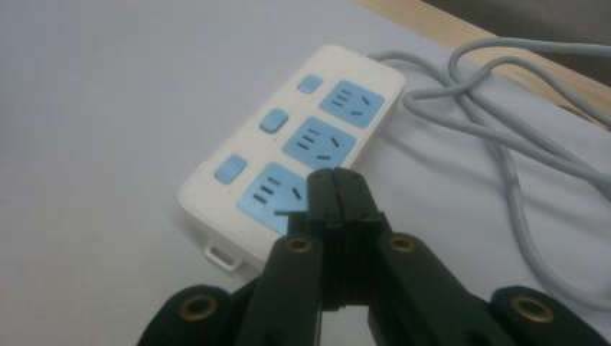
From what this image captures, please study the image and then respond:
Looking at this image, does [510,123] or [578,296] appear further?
[510,123]

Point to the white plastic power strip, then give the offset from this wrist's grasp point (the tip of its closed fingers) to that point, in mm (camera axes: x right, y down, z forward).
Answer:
(288, 154), offset (-18, -17, 69)

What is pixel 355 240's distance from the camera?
0.267ft

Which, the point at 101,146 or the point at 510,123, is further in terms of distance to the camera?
the point at 510,123

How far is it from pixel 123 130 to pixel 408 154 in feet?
0.67

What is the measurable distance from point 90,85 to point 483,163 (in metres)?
0.30

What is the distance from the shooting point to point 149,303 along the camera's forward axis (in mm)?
163

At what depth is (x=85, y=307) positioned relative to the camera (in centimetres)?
16.0

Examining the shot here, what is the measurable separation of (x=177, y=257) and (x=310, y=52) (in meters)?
0.20

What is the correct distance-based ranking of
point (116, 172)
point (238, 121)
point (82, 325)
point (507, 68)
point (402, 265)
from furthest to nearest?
1. point (507, 68)
2. point (238, 121)
3. point (116, 172)
4. point (82, 325)
5. point (402, 265)

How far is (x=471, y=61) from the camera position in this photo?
28.5 centimetres

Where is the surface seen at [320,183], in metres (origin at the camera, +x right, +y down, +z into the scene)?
(0.005, 0.004, 0.109)

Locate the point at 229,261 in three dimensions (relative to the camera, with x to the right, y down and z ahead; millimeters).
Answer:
(-42, 49, 174)

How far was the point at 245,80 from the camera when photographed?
25.7cm

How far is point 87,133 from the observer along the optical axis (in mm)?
220

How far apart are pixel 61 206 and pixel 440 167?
0.808ft

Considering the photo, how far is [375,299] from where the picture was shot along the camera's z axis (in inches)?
2.93

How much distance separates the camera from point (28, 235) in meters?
0.18
